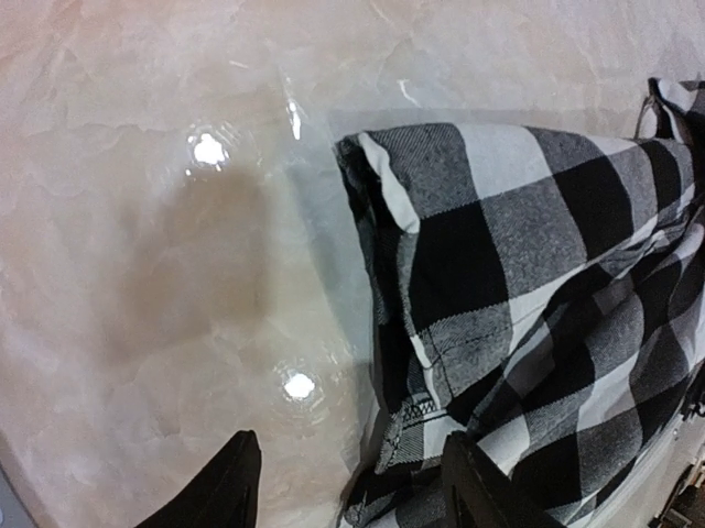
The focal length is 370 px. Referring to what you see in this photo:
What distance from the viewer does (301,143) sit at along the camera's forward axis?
5.02 inches

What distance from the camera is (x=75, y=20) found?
8.9 centimetres

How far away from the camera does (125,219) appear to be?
0.110 metres

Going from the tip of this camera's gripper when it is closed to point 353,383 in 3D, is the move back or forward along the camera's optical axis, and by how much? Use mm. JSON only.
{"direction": "forward", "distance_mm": 59}

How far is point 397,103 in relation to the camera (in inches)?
5.41

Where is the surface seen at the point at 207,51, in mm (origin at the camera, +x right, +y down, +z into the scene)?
(-49, -71, 110)

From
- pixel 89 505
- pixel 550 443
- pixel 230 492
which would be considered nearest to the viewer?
pixel 230 492

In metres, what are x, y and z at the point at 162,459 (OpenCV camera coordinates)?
(-0.078, 0.083, 0.127)

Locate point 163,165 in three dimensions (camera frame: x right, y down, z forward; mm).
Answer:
(-62, -31, 112)

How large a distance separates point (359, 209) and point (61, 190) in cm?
10.9

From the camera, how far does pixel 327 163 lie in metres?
0.132

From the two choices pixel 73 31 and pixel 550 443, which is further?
pixel 550 443

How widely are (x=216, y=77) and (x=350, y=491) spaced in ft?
0.626

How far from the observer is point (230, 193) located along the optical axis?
0.400ft

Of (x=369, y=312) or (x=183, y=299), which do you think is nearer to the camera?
(x=183, y=299)

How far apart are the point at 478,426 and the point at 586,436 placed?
67 mm

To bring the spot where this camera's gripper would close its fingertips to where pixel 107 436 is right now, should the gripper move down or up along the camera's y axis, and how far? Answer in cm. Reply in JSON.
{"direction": "down", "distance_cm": 1.9}

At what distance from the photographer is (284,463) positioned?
147 millimetres

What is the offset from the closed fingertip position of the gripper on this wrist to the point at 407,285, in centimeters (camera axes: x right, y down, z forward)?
(1.9, -4.3, 3.2)

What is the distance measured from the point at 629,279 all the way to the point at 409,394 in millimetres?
143

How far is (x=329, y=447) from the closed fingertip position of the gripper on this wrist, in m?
0.069

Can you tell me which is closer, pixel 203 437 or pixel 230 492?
pixel 230 492

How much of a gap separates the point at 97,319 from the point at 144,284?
0.023m

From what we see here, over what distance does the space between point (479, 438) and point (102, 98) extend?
0.714 feet

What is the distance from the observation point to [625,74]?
19.2cm

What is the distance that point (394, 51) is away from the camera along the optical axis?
133 millimetres

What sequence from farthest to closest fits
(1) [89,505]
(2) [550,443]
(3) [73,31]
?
(2) [550,443] → (1) [89,505] → (3) [73,31]
